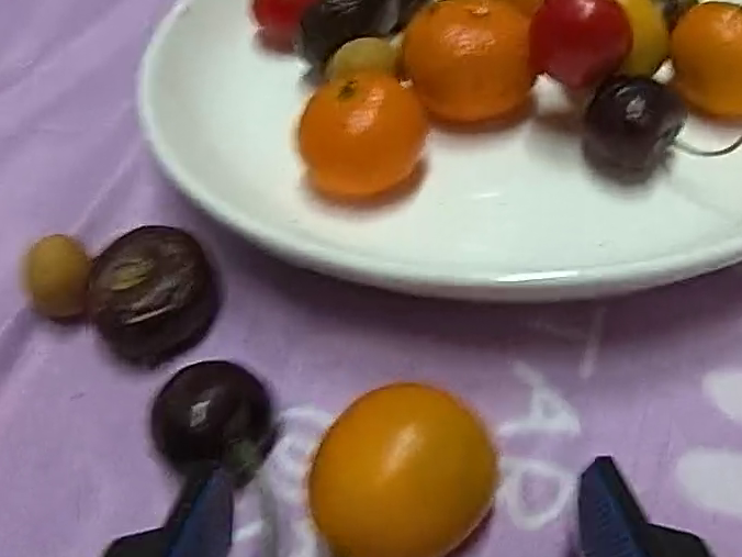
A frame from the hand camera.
Operator: Suppose the red cherry tomato at (x=581, y=36) stays put and the orange fruit at (x=404, y=477) is blown toward it. Would the orange fruit at (x=404, y=477) drift to the right in the photo?
Robot: yes
Operator: With a horizontal ruler's zero at the left edge of the photo, which has the larger reading, the orange fruit at (x=404, y=477) or the red cherry tomato at (x=581, y=36)?
Robot: the red cherry tomato
